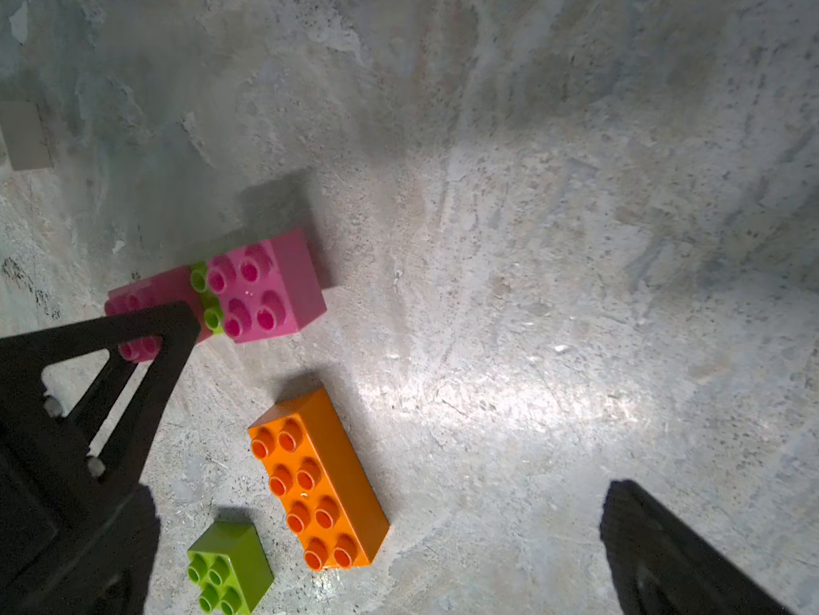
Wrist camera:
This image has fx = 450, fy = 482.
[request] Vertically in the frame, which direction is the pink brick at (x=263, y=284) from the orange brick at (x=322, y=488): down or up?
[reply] up
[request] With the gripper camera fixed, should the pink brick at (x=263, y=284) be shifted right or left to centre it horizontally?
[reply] right
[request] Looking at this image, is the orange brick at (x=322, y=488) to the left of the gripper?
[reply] yes
